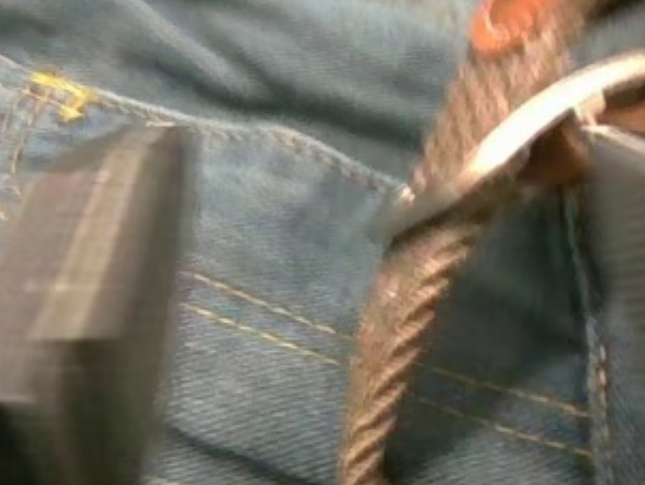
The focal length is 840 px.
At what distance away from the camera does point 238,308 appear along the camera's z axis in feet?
0.551

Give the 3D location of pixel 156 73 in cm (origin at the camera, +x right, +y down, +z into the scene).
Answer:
(-4.1, -4.1, 20.3)

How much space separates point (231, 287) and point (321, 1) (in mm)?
83

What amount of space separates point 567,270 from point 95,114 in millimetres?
110

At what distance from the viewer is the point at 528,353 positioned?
15.5 cm

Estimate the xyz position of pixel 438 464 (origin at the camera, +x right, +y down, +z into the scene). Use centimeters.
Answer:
(1.9, 3.7, 14.9)

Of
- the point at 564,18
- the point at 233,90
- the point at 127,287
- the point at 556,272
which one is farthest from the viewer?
the point at 233,90

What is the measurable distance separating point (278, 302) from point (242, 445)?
0.092 ft

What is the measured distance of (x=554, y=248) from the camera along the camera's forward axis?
0.530ft

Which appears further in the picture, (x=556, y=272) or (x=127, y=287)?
(x=556, y=272)

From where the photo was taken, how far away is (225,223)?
179mm

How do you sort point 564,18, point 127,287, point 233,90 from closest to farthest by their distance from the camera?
point 127,287, point 564,18, point 233,90

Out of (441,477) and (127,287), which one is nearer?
(127,287)

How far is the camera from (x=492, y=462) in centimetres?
14.8

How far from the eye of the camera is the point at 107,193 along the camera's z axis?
0.264 ft

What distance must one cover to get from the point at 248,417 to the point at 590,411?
60mm

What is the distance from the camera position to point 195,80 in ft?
0.655

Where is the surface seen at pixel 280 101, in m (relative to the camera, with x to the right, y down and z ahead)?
(-0.010, -0.033, 0.195)

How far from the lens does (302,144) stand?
0.189m

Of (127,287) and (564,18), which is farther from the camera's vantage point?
(564,18)

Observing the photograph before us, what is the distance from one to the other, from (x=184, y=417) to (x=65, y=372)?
0.314 ft

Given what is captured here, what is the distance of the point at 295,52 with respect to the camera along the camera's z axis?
20.1 centimetres
